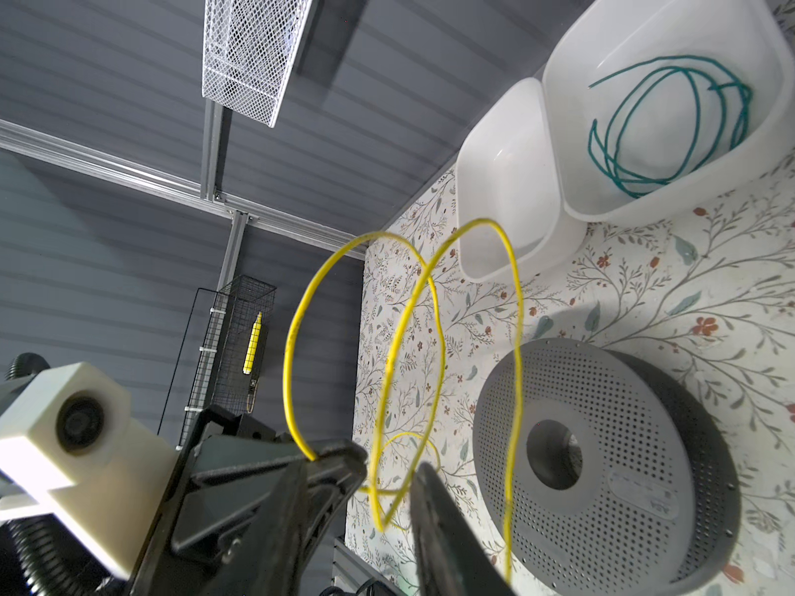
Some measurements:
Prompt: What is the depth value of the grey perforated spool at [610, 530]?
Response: 9.9 inches

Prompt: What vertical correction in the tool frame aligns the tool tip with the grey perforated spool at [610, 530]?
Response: 6.9 inches down

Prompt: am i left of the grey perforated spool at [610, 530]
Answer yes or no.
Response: Yes

